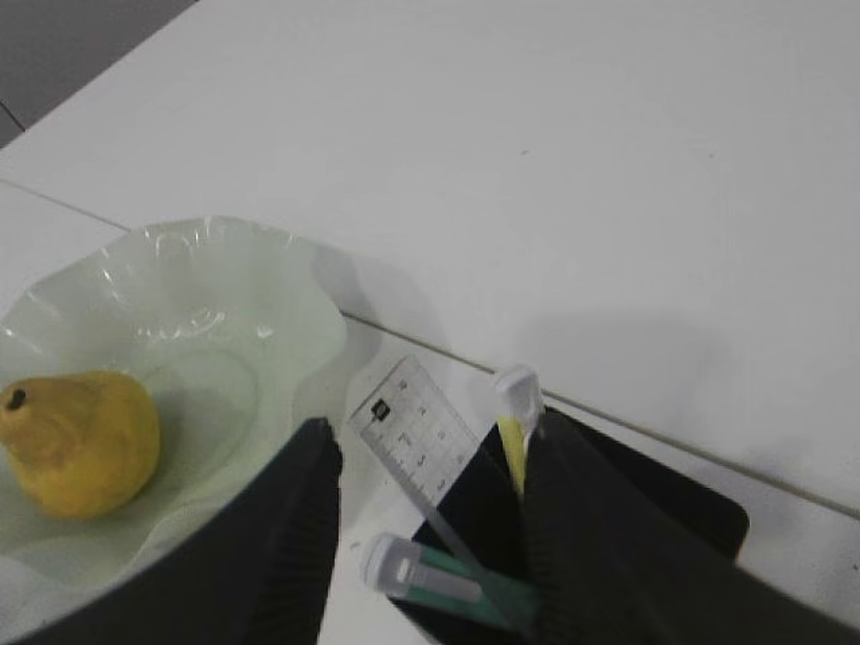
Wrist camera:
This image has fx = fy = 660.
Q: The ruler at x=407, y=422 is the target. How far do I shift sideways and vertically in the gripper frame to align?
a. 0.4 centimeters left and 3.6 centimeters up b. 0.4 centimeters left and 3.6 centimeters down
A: b. 0.4 centimeters left and 3.6 centimeters down
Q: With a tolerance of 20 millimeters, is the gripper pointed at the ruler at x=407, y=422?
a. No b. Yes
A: a. No
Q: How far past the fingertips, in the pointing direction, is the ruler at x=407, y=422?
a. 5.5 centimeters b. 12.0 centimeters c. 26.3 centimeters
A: a. 5.5 centimeters
